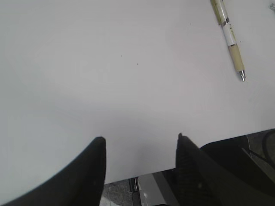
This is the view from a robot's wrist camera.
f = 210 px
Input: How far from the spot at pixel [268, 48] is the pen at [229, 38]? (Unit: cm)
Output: 6.6 centimetres
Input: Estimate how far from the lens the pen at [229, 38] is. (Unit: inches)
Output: 12.1 inches
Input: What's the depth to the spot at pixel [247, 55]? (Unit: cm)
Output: 31.8 centimetres
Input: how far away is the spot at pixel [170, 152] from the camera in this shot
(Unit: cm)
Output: 30.6 centimetres
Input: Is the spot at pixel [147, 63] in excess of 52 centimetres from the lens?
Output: no
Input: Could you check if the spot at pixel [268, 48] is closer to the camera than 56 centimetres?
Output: yes
